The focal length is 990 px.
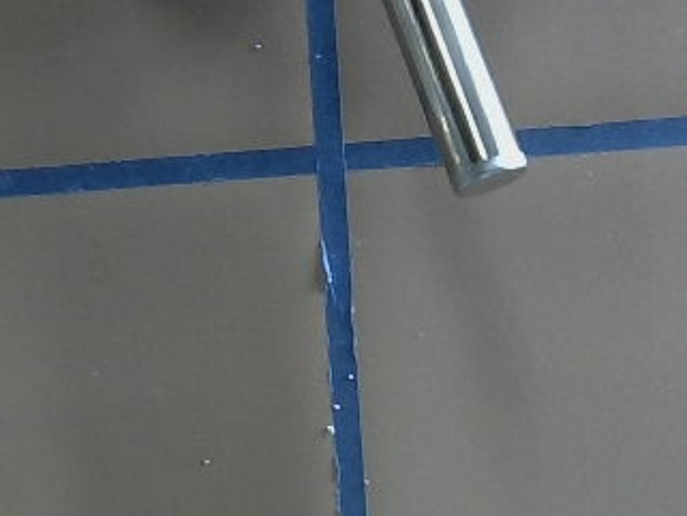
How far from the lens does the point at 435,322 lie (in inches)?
13.53

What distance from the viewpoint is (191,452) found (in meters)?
0.35

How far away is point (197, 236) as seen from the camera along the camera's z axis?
1.162 feet

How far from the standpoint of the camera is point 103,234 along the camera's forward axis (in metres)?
0.36

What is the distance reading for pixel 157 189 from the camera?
35.6 centimetres

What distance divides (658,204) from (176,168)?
0.17 metres

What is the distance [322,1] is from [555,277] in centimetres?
12.6

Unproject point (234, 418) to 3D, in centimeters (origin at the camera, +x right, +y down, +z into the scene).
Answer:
(-3.8, 5.7, 35.3)

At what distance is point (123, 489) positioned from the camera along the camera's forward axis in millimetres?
358

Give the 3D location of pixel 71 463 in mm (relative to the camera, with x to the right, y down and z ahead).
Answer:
(-97, 74, 360)

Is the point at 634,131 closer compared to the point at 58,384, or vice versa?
the point at 634,131

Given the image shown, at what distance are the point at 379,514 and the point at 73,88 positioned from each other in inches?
7.32

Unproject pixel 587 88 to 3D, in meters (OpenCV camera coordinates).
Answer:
(0.084, -0.058, 0.337)

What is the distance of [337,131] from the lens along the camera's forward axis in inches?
13.70

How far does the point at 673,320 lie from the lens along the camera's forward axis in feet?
1.09

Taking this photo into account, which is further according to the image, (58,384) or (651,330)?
(58,384)

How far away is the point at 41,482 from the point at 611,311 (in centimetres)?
21.1

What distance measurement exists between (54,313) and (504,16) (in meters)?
0.19

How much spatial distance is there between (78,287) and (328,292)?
0.296 feet

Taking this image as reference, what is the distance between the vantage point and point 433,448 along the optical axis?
0.34 m
